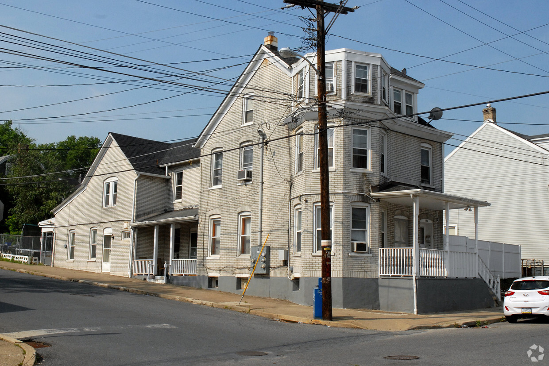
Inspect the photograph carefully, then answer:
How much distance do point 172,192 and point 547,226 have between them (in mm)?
21101

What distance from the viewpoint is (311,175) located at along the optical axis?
20094 millimetres

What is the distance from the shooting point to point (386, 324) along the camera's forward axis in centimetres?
1528

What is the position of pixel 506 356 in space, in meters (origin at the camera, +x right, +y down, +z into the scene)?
(4.20, 3.15, 9.60)

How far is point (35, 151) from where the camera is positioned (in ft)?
170

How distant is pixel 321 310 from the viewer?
15938 millimetres

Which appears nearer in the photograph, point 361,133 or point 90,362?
point 90,362

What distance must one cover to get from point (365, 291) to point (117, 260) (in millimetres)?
16212

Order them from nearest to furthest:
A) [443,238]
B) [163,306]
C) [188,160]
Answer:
[163,306], [443,238], [188,160]

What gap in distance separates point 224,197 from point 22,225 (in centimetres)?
3622

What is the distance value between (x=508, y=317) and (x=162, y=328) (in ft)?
34.9

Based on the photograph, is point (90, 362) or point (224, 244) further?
point (224, 244)

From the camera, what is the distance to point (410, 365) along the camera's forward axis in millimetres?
8930

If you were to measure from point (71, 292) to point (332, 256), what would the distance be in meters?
10.0

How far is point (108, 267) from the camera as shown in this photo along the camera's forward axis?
30.7 m

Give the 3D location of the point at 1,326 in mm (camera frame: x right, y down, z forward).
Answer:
(-6410, 3374, 12414)

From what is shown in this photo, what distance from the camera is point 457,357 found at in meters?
9.61

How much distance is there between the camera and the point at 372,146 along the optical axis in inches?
792

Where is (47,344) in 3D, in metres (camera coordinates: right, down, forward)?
(-4.59, 3.28, 10.71)

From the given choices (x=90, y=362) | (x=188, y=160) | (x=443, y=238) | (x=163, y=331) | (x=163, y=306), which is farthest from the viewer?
(x=188, y=160)

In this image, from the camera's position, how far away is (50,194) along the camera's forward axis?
5062 centimetres

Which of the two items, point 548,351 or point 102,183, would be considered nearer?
point 548,351

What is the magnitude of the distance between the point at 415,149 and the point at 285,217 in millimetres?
6355
